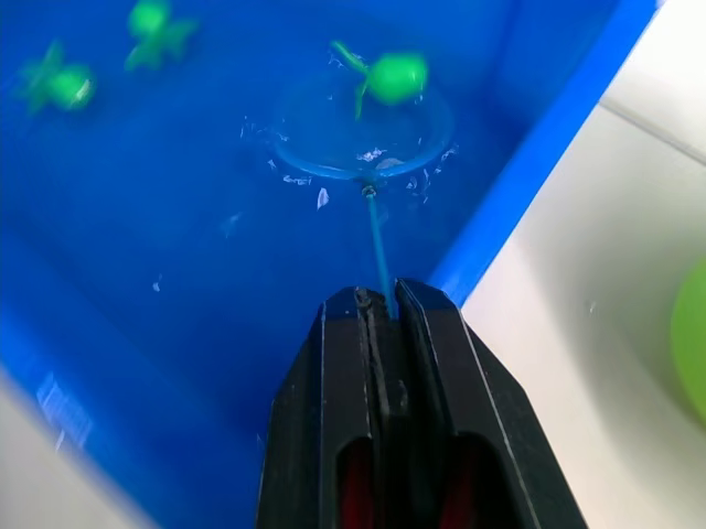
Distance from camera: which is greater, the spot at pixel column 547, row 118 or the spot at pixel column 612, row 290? spot at pixel column 612, row 290
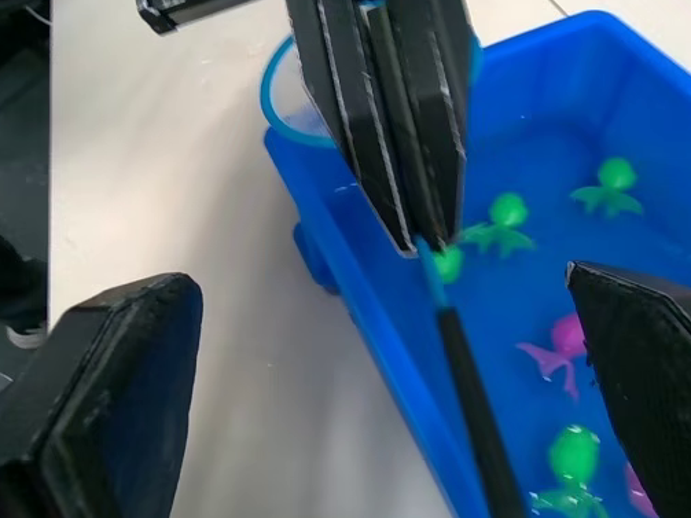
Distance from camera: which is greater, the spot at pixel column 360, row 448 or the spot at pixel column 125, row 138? spot at pixel column 125, row 138
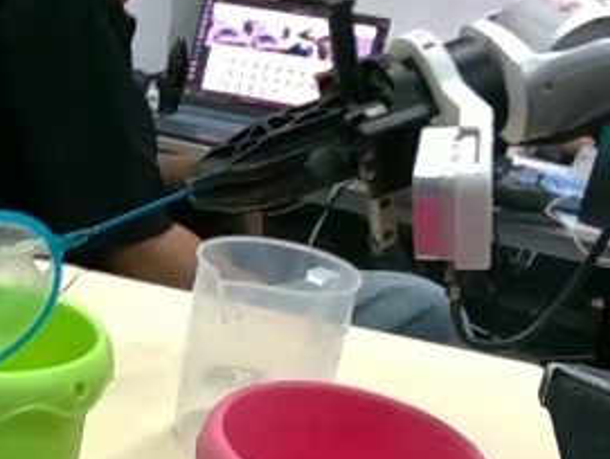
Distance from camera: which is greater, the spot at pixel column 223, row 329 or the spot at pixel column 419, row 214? spot at pixel column 223, row 329
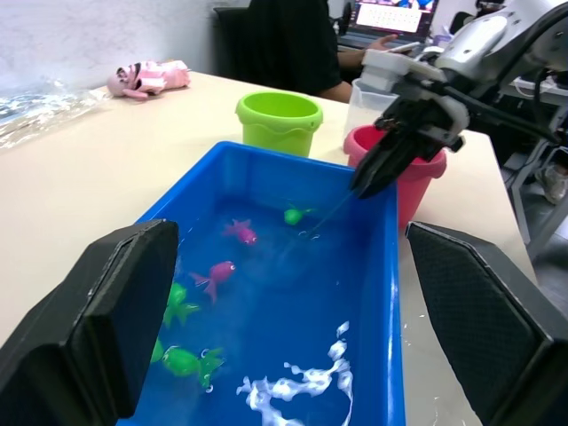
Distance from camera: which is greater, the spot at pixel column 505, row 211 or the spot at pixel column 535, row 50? spot at pixel column 505, row 211
